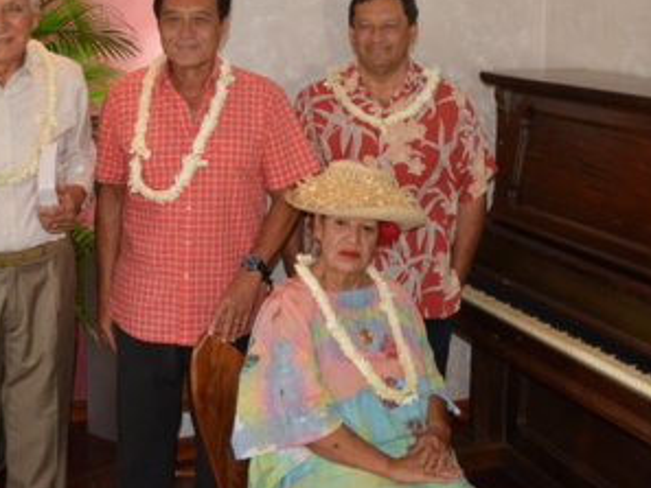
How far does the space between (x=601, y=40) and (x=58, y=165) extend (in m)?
2.12

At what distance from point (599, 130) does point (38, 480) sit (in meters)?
2.06

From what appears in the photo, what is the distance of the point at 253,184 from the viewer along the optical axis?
3365 millimetres

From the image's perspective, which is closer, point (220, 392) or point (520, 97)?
point (220, 392)

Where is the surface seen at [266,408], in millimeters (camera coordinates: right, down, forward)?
(-143, 400, 2804)

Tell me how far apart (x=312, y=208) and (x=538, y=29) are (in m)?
2.20

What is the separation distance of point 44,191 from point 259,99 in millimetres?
653

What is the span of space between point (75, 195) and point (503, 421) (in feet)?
6.65

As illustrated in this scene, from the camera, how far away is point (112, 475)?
4.61 m

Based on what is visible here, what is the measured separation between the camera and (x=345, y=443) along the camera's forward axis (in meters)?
2.79

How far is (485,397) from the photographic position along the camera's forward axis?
4537mm

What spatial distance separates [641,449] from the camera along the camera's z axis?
145 inches

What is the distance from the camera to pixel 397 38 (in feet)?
11.8

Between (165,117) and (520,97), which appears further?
(520,97)

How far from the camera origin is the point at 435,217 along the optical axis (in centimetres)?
373

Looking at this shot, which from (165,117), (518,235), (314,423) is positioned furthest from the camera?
(518,235)

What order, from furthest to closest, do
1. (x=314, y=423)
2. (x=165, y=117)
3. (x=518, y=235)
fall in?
(x=518, y=235), (x=165, y=117), (x=314, y=423)

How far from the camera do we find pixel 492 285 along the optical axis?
3934 millimetres

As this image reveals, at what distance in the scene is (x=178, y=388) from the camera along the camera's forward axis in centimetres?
344

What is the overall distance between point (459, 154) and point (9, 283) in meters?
1.45

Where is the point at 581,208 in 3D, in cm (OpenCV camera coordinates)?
(84, -12, 370)

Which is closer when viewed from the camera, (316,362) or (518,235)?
(316,362)

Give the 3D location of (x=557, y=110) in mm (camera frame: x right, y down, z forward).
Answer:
(796, -459, 3881)
